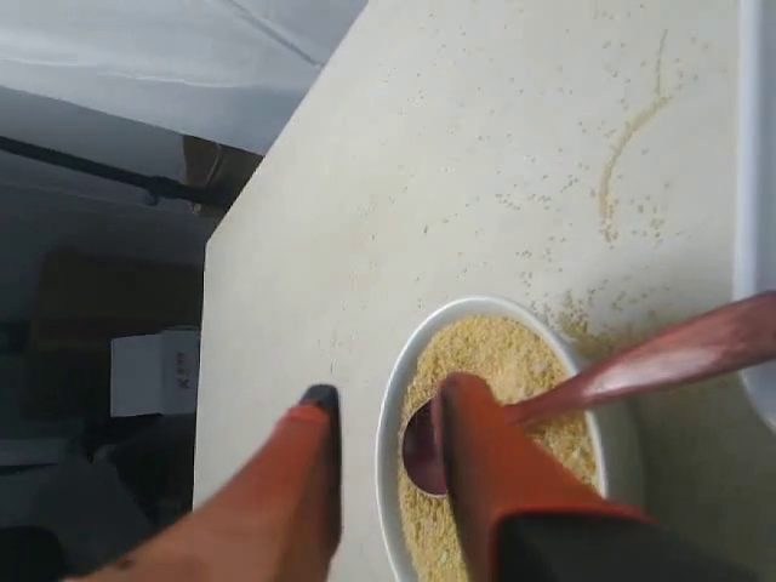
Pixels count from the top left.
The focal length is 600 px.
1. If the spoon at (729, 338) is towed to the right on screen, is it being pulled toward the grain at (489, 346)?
no
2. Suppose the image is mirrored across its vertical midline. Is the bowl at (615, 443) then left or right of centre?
left
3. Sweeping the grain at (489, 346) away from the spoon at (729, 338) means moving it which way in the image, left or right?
left
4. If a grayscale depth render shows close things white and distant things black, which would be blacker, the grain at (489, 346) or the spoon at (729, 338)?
the grain
